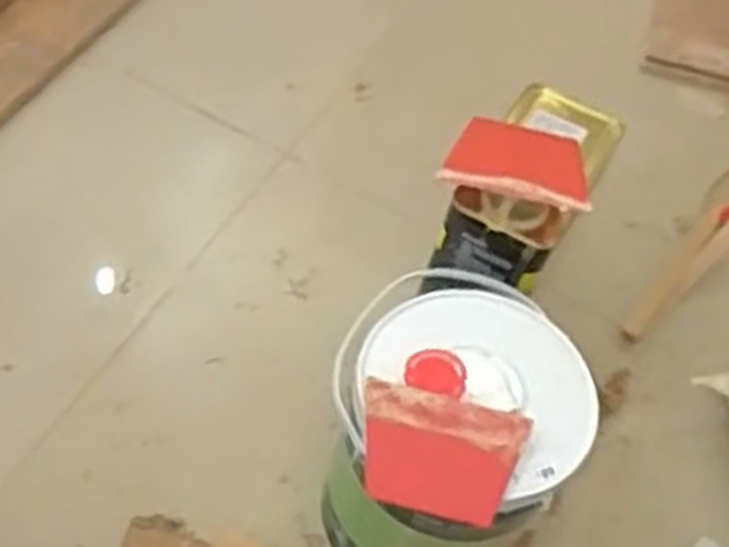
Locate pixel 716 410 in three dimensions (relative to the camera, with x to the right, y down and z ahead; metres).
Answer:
(0.332, 0.133, 1.085)

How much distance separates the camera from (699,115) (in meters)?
1.34

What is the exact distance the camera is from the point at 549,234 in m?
0.87

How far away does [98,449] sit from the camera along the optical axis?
0.95 m

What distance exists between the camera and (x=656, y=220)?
124.4 centimetres

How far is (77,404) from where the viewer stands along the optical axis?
3.184 feet

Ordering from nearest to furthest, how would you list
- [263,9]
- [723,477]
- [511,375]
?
[511,375], [723,477], [263,9]

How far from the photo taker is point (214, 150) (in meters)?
1.20

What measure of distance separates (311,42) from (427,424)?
2.276ft

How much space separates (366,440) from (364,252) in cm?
38.9

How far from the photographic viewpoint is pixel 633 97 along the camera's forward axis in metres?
1.34

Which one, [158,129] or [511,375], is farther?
[158,129]

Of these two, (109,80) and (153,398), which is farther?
(109,80)

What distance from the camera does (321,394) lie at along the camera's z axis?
3.326ft

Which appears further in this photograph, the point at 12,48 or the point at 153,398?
the point at 12,48

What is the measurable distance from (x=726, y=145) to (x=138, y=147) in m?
0.67

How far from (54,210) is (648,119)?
0.70 meters

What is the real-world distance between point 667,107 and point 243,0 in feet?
1.72

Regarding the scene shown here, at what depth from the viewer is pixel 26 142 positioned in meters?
1.16

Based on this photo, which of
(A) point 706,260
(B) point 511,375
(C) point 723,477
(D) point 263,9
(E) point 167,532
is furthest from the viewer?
(D) point 263,9

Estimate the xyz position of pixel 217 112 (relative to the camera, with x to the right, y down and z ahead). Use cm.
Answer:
(-16.8, -18.3, 123.2)

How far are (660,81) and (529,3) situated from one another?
0.611 feet

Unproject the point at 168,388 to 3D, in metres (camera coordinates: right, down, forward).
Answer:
(-0.183, 0.108, 0.996)
